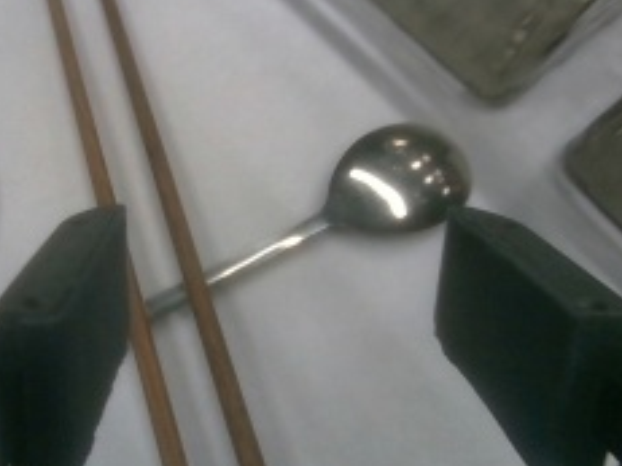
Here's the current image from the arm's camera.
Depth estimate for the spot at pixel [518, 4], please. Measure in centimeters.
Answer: 16.8
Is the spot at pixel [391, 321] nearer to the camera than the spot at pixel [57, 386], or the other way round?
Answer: spot at pixel [57, 386]
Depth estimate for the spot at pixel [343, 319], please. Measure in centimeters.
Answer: 18.0
